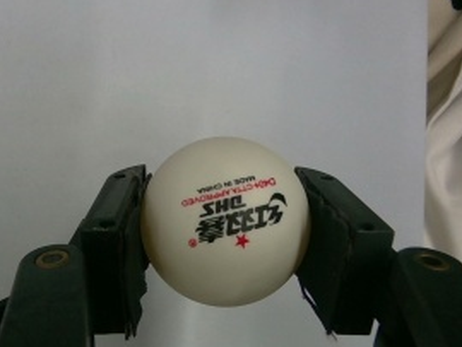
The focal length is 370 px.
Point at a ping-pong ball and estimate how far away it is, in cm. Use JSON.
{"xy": [226, 217], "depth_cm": 6.3}
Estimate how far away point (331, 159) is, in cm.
18.6
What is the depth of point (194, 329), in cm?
17.1
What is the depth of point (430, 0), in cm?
26.1
